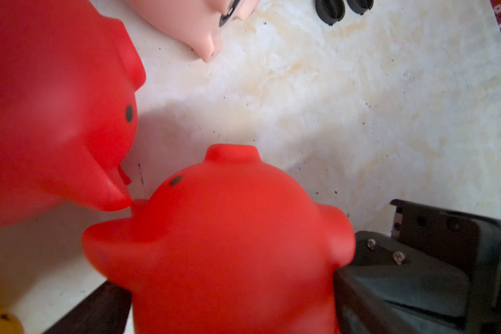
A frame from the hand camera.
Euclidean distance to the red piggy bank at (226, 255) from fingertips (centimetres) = 3
